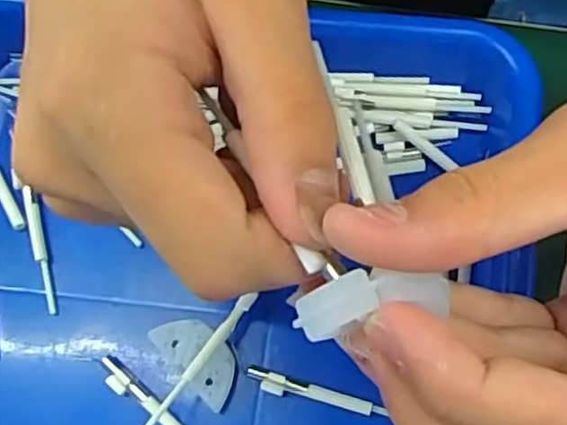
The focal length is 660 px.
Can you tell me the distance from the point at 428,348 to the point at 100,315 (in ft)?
0.576

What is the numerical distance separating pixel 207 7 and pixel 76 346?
159 millimetres

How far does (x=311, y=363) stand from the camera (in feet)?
0.801

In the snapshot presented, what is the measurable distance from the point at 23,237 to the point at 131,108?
0.550 ft

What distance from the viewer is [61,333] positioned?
0.873 ft

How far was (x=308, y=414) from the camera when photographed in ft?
0.783

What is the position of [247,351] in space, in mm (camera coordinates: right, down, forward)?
(-13, 52, 247)

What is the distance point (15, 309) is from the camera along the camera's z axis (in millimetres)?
273

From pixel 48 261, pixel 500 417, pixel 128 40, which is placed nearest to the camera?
pixel 500 417

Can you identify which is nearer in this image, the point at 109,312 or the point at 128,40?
the point at 128,40

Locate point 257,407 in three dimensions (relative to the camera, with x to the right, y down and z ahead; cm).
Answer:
(-0.9, 7.2, 24.2)

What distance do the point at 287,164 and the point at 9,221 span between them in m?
0.187

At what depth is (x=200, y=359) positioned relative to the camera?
23.9 cm

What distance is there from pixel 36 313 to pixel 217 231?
0.162 metres

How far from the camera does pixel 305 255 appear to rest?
0.142 metres

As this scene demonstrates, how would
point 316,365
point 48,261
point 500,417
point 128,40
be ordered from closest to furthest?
point 500,417 → point 128,40 → point 316,365 → point 48,261

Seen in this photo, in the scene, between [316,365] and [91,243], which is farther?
[91,243]

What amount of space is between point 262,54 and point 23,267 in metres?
0.177

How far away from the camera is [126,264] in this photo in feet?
0.888

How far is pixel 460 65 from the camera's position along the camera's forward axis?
266 mm

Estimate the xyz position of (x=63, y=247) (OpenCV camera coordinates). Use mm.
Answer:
(-88, 15, 277)

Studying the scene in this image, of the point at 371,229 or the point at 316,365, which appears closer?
the point at 371,229

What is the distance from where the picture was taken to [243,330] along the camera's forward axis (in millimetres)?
249
